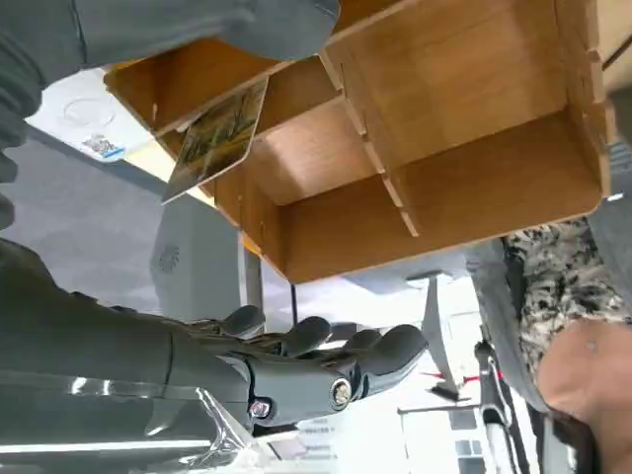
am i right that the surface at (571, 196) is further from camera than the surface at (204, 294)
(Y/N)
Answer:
N
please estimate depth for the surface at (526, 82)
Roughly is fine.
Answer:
Around 9in
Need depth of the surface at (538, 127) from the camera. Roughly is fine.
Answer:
Around 10in
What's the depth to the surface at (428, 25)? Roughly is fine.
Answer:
Around 8in
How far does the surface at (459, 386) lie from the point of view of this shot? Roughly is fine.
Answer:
Around 133in
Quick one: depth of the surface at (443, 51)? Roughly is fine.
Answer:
Around 8in
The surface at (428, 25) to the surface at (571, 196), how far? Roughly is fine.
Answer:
Around 4in
